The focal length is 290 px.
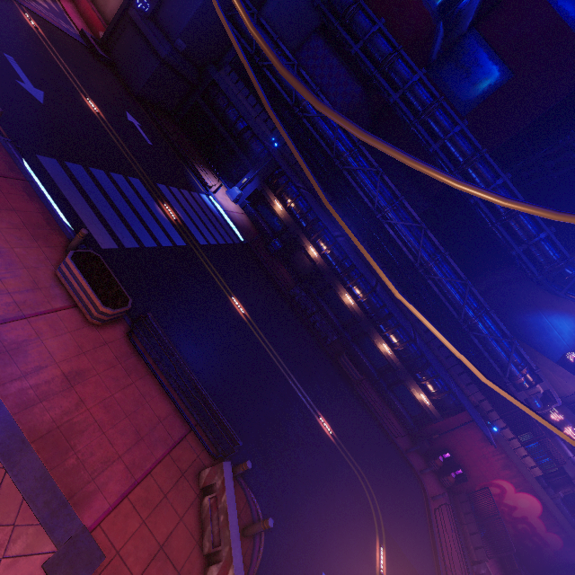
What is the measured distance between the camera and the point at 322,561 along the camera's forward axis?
1009cm

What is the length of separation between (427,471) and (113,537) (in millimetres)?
21805

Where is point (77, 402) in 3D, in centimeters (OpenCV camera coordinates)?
(-515, 281, 705)

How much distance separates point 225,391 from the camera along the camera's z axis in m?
11.3

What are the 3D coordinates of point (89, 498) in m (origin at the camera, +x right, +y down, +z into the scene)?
(-4.24, 4.51, 6.16)

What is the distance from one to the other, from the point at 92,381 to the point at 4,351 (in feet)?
6.40

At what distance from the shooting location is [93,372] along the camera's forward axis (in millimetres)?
7758

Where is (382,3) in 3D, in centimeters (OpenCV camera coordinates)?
(772, -2315, 2341)

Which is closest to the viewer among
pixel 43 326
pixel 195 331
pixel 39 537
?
pixel 39 537

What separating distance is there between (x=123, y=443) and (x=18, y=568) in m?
2.56

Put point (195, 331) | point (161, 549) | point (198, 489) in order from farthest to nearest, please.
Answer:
1. point (195, 331)
2. point (198, 489)
3. point (161, 549)

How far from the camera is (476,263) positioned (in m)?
39.4

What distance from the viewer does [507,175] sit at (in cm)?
2105

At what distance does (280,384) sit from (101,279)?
30.8 ft

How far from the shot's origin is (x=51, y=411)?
21.5 ft

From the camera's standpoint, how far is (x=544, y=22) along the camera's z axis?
26359 mm

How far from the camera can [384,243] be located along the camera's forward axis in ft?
77.9

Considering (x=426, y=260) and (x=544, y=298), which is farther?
(x=544, y=298)

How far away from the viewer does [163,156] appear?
1992cm

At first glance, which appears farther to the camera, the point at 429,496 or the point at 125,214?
the point at 429,496

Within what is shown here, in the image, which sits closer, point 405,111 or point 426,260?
point 426,260

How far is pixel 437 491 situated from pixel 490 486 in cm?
512

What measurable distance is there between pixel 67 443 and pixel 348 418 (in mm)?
15193
